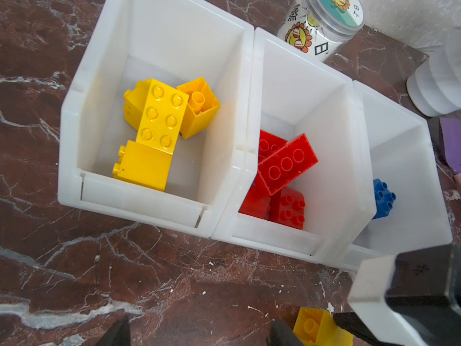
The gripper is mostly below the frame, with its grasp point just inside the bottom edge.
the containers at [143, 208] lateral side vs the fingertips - Left
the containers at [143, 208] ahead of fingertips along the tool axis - 9.2cm
